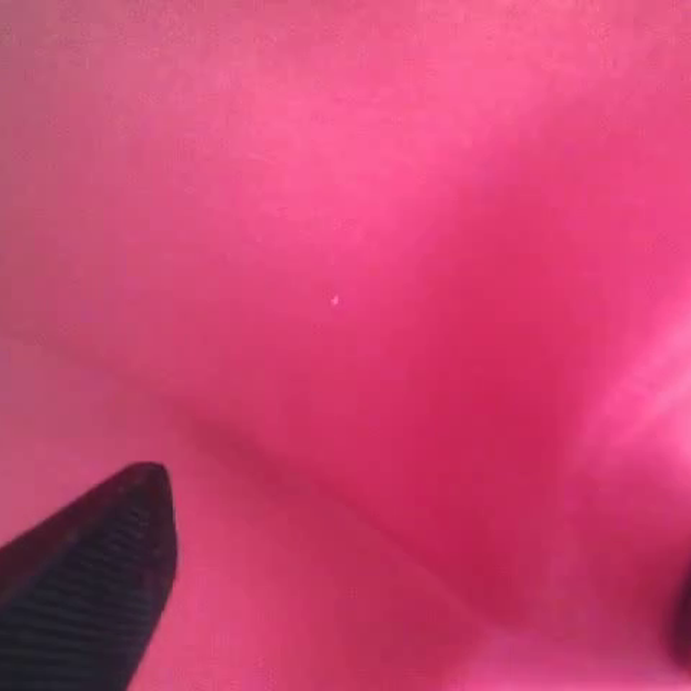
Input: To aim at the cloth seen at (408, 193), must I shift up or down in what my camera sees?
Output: up
